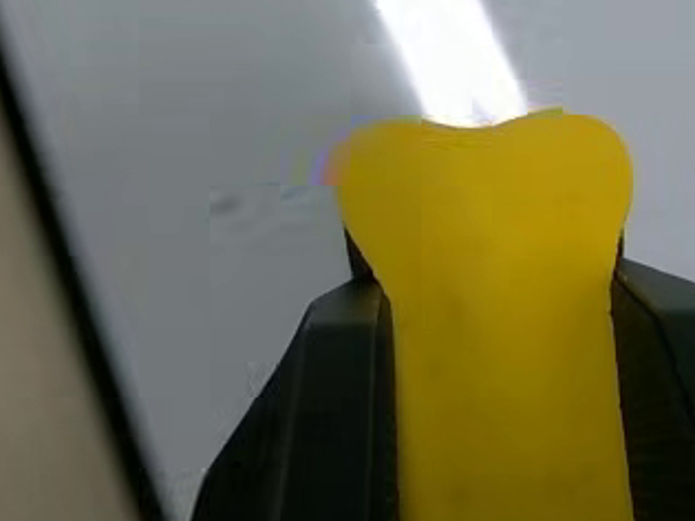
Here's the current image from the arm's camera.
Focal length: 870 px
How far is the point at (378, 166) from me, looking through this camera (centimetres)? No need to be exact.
Maybe 10cm.
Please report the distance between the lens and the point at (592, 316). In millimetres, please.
Around 87mm.
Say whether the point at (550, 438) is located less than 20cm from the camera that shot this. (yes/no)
Yes
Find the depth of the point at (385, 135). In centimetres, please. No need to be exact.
10cm or so.
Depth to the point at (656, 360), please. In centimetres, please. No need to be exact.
About 7cm.
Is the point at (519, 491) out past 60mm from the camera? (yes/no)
Yes
